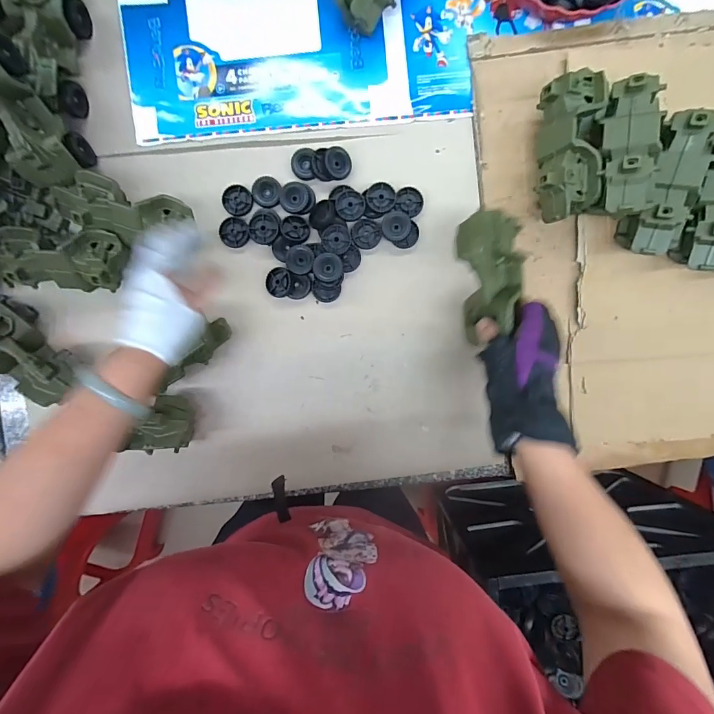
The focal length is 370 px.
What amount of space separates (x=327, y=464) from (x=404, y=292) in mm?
302

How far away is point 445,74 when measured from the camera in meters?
0.56

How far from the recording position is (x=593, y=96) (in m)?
0.49

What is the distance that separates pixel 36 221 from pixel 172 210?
216 mm

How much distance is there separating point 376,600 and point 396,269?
17.86 inches

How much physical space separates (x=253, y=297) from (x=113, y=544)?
0.95 m

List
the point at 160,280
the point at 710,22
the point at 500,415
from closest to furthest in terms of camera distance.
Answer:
the point at 160,280 < the point at 500,415 < the point at 710,22

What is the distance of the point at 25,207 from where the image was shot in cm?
55.9

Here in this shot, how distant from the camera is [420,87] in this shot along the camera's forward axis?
55.9 centimetres

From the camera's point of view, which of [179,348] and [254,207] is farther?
[254,207]

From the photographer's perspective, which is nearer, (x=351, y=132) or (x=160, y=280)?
(x=160, y=280)

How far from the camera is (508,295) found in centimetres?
47.8

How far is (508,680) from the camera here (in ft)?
0.61

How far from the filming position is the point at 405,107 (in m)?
0.56

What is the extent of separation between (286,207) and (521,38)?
43.2 cm

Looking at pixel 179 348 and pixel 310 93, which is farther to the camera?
pixel 310 93

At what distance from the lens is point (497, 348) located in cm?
44.0

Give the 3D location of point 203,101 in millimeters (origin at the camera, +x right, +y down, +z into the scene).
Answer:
(-232, -387, 562)

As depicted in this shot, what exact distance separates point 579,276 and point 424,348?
0.849 ft

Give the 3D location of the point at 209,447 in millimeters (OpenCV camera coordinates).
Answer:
(-237, 146, 598)

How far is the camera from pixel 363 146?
562 mm

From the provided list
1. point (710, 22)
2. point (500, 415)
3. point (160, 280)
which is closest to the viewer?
point (160, 280)

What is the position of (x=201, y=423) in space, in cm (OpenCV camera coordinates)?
(-24.5, 10.5, 58.6)
